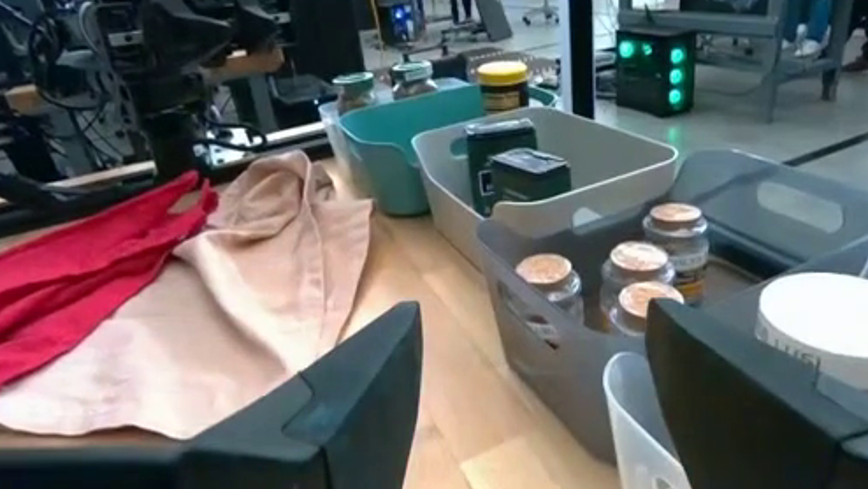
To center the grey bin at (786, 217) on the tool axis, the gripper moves 0.177 metres right and 0.058 metres down.
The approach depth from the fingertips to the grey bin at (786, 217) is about 0.236 metres.
